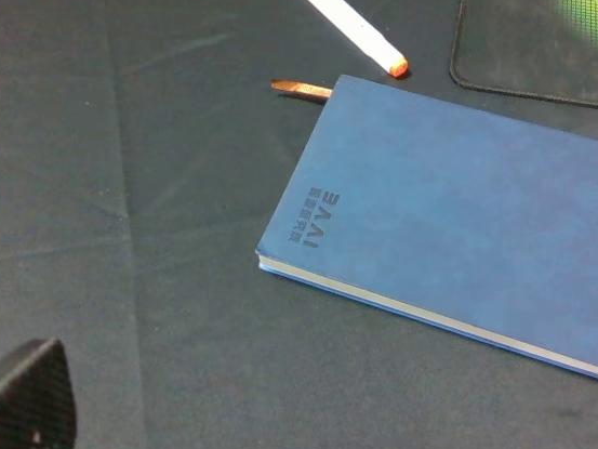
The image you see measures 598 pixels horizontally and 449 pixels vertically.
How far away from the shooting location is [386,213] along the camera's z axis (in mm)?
384

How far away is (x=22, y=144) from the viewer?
44.4 centimetres

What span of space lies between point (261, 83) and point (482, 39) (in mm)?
167

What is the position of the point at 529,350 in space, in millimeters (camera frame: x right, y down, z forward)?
(123, 67, 349)

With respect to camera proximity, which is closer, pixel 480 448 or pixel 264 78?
pixel 480 448

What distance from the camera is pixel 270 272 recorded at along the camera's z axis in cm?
38.5

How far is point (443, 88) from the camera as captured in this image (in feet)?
1.502

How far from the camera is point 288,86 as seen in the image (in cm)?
45.1

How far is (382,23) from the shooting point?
493 millimetres

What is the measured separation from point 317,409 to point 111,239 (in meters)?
0.162

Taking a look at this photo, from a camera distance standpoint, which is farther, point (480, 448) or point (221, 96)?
point (221, 96)

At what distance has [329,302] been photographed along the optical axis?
37.7 centimetres

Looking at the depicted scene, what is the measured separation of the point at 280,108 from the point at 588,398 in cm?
36.9

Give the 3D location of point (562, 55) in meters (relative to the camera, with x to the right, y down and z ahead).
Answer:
(0.190, -0.122, 0.471)

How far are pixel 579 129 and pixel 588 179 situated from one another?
0.056 m

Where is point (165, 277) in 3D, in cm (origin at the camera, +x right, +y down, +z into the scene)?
(-7.8, 3.1, 38.9)

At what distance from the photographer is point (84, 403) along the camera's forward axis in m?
0.098

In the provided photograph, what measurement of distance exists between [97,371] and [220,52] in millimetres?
405

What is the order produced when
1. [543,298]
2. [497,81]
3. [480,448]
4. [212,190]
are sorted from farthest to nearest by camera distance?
[497,81] > [212,190] > [543,298] > [480,448]

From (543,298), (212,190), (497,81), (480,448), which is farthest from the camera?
(497,81)

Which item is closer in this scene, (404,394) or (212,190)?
(404,394)

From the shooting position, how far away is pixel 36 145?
443 millimetres
